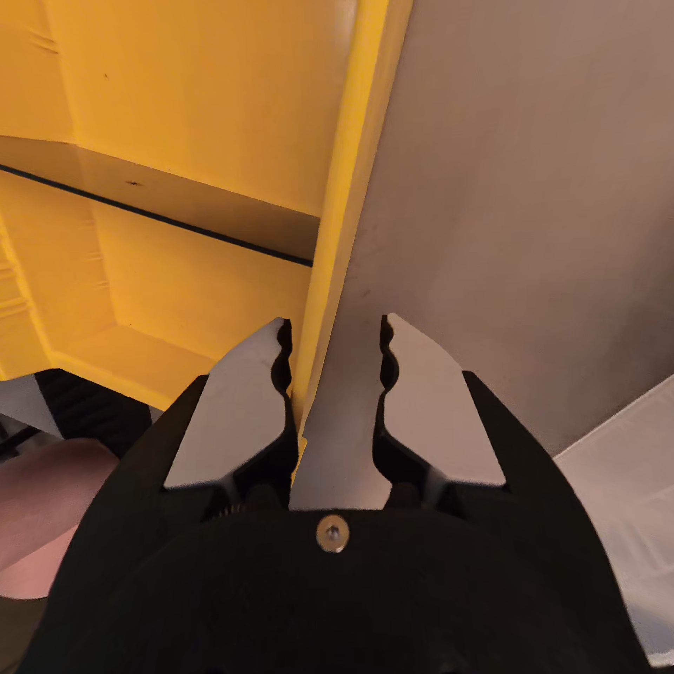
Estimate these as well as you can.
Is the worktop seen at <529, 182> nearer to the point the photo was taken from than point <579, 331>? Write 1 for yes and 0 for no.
1

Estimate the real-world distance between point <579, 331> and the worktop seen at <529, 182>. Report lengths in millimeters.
83 millimeters

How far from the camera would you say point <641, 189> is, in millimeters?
119 millimeters

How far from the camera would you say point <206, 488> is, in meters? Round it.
0.06 meters

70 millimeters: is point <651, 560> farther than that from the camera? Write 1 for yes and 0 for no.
1

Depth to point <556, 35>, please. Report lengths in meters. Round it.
0.11 meters

